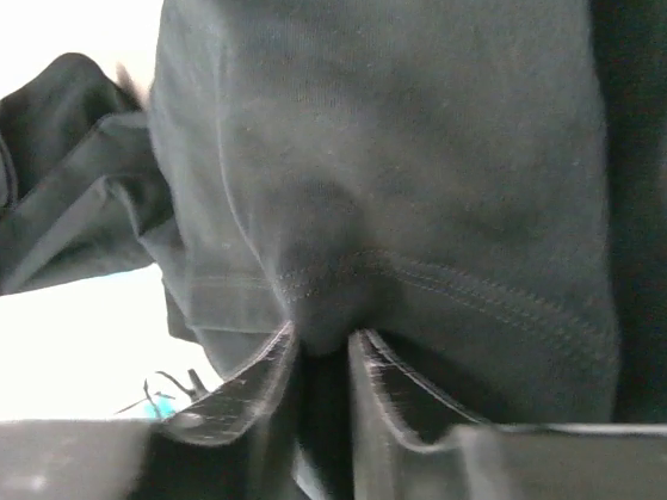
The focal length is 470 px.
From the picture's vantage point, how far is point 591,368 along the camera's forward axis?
10.3 cm

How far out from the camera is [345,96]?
0.12m

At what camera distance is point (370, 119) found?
0.12 metres

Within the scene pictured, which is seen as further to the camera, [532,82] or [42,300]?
[42,300]

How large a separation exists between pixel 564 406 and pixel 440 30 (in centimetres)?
9.1

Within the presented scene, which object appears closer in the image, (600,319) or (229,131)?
(600,319)

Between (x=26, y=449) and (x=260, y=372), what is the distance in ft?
0.22

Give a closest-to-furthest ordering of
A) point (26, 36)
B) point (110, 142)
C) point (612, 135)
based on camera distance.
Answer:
point (612, 135)
point (110, 142)
point (26, 36)

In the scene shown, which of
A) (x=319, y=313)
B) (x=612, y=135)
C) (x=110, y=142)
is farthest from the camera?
(x=110, y=142)

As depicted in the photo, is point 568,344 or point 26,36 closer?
point 568,344

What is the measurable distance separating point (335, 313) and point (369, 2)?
3.09 inches

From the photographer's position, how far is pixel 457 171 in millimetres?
110

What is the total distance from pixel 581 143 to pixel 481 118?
0.85 inches

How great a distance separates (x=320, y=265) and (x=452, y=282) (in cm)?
3.5

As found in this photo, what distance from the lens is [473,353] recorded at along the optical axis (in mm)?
114

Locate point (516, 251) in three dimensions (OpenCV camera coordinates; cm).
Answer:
(4.2, 0.0, 10.7)

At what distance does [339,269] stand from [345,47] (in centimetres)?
5.8

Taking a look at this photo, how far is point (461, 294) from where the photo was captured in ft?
0.37

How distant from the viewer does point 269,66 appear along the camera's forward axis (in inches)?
5.24

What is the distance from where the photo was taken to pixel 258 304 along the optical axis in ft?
0.56

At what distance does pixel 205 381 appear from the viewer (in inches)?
22.67

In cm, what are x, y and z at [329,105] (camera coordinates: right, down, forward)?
(-0.1, -3.8, 12.5)

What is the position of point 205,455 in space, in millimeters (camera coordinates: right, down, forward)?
(-11, 18, 41)
